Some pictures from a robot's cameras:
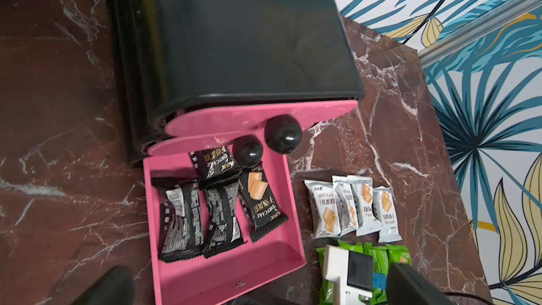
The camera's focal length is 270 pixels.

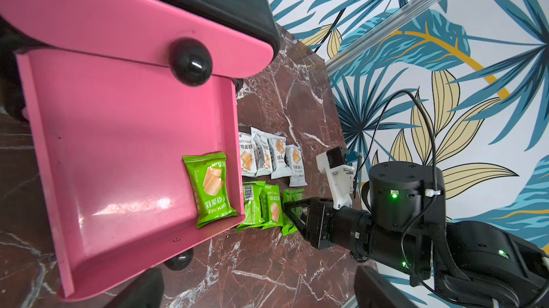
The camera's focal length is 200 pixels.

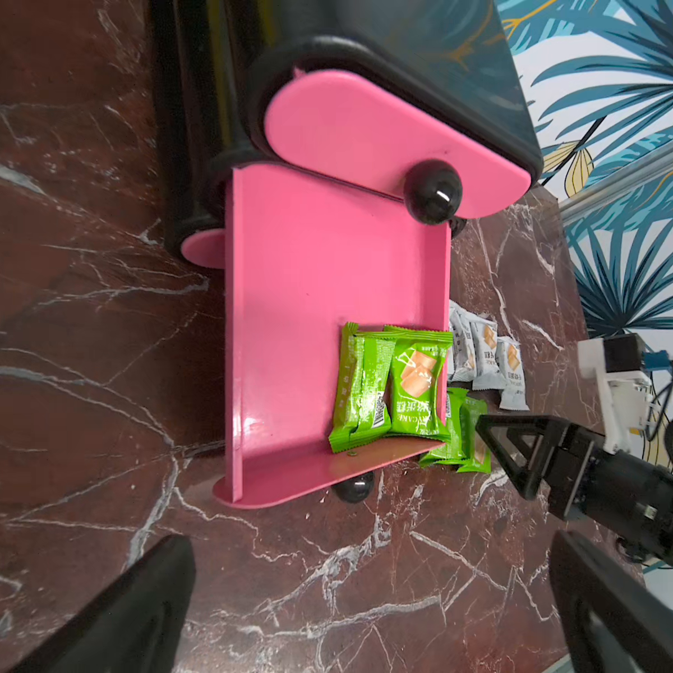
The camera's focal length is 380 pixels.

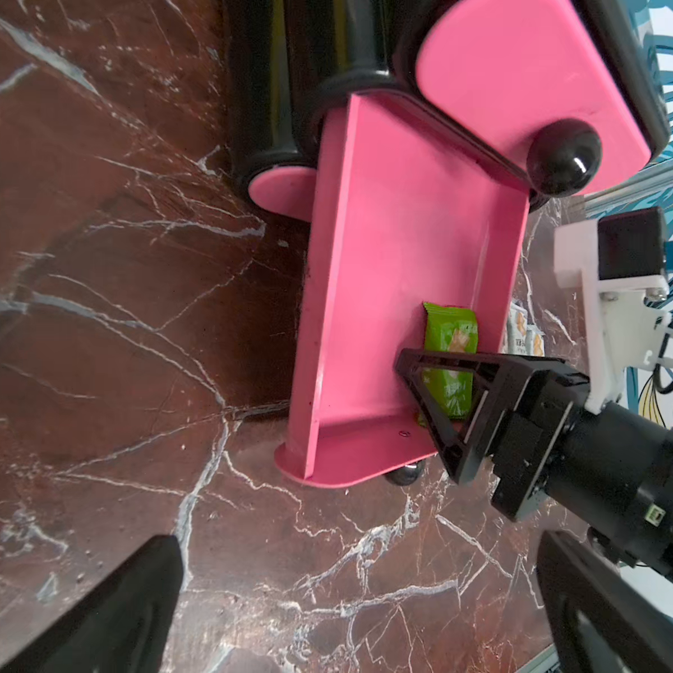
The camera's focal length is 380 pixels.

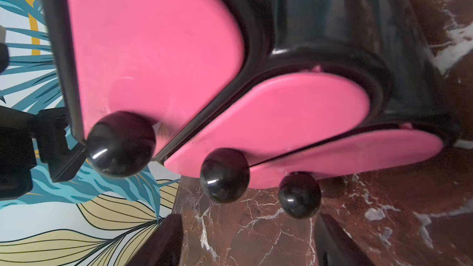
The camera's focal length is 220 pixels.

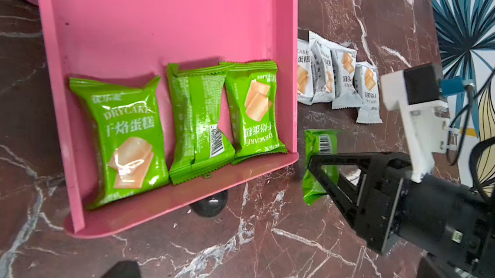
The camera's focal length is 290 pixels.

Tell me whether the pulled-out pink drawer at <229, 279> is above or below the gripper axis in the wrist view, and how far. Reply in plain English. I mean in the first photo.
0.190 m down in the wrist view.
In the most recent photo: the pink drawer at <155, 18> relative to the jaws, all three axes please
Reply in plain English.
Head 0.083 m to the left, 0.048 m up and 0.142 m forward.
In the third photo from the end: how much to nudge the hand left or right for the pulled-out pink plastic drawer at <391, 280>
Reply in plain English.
Should be 0.020 m to the right.
